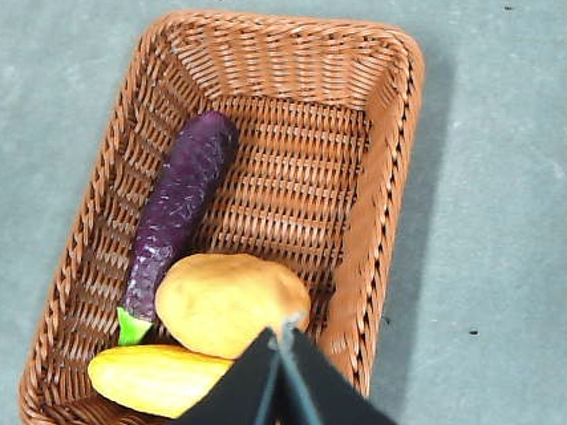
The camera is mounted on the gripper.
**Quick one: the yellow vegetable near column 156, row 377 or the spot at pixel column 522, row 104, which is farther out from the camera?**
The spot at pixel column 522, row 104.

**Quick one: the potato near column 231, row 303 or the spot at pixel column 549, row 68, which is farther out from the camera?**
The spot at pixel column 549, row 68.

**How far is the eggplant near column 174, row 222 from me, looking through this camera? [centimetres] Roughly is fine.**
37 centimetres.

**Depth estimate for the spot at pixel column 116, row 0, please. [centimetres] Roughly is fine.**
50 centimetres.

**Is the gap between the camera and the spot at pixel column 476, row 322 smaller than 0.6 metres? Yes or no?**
Yes.

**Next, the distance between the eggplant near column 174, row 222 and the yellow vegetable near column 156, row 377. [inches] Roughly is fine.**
4 inches.

